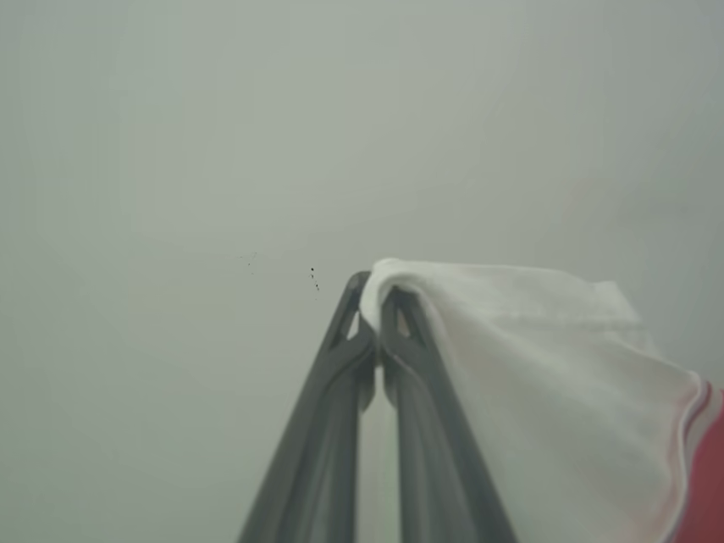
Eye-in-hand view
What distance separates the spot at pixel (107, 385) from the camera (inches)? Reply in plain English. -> The range from the camera to the spot at pixel (107, 385) is 22.1 inches.
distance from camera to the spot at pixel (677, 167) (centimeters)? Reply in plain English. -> The spot at pixel (677, 167) lies at roughly 68.8 centimeters from the camera.
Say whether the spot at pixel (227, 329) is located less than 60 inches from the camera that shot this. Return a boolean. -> True
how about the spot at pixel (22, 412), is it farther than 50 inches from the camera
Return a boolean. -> False
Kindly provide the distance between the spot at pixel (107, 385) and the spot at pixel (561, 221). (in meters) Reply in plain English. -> The direct distance between the spot at pixel (107, 385) and the spot at pixel (561, 221) works out to 0.724 meters.
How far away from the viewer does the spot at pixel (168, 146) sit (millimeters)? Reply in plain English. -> In camera coordinates, the spot at pixel (168, 146) has a depth of 598 millimeters.
